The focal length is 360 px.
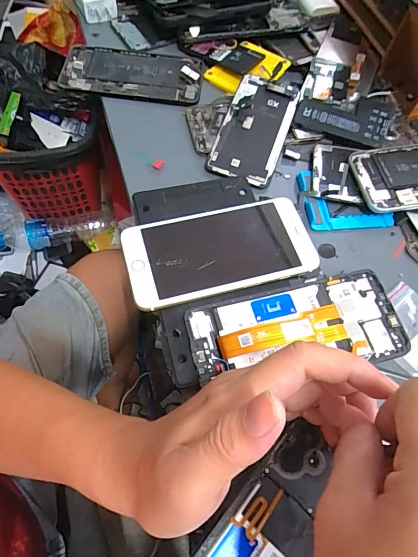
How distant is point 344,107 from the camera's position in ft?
1.315

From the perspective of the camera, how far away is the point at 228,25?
443mm

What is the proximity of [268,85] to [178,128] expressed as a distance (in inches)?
4.36

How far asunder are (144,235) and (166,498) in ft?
0.651

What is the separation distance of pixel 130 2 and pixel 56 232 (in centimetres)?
74.1

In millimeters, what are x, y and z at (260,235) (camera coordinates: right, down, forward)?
(43, -36, 310)

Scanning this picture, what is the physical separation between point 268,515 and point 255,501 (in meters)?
0.011

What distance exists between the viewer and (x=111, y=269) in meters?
0.552

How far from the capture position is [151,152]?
0.375 m

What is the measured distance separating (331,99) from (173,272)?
0.271 metres

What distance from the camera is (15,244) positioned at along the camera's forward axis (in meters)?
1.057

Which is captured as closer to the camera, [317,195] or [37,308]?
[317,195]

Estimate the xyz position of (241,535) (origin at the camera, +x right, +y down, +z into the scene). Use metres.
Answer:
(0.019, 0.154, 0.215)

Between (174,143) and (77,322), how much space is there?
27.4 cm

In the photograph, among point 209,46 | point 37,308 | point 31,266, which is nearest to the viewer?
point 209,46

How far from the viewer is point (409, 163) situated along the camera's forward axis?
36.8 centimetres

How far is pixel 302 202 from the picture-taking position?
35.6 centimetres

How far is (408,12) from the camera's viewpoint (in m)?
0.379

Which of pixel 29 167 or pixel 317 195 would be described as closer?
pixel 317 195

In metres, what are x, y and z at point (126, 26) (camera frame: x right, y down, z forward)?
(-0.104, -0.315, 0.461)

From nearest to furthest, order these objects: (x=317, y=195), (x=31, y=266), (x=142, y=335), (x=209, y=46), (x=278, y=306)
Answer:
1. (x=278, y=306)
2. (x=317, y=195)
3. (x=209, y=46)
4. (x=142, y=335)
5. (x=31, y=266)

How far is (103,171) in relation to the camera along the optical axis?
4.073ft

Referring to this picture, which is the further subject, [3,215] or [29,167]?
[3,215]
